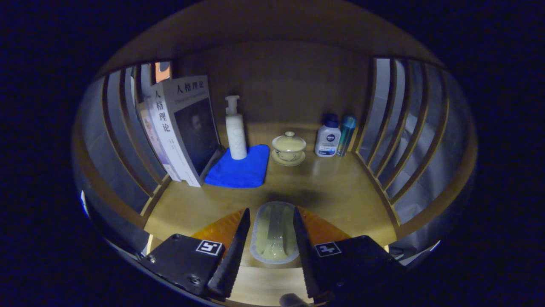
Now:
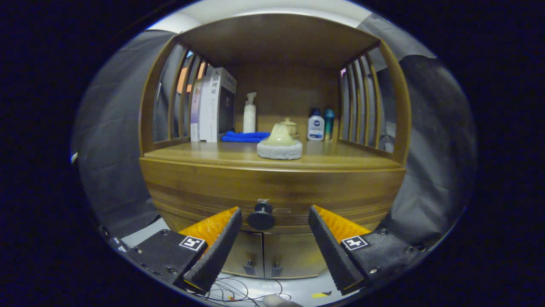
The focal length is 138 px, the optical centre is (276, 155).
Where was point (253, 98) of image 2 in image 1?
[236, 103]
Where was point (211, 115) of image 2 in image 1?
[180, 159]
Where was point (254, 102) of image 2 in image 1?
[239, 110]
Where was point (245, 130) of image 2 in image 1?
[233, 153]
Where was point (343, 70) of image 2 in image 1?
[379, 59]
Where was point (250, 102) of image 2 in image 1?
[232, 111]
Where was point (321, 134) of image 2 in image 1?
[333, 150]
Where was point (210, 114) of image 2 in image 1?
[178, 157]
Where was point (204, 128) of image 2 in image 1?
[179, 172]
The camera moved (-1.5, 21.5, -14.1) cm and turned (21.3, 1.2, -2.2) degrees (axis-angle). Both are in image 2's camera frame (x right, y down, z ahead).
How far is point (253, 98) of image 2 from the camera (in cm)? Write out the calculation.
Same point in image 1: (236, 103)
Lens distortion: too large to triangulate
Depth by eye ≈ 47.0 cm
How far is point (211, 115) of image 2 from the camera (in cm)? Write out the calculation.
Same point in image 1: (180, 159)
Lens distortion: too large to triangulate
Depth by eye ≈ 34.7 cm
